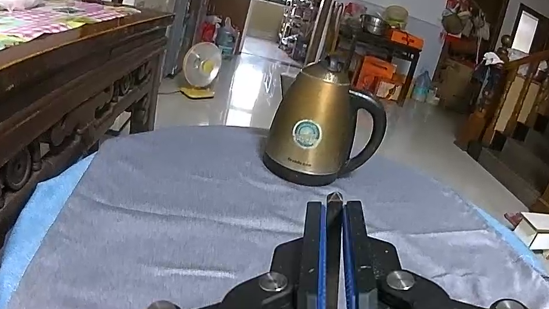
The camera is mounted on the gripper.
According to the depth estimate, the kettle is 0.62 m from the camera.
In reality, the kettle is 0.21 m wide.
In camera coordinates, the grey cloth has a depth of 0.40 m.
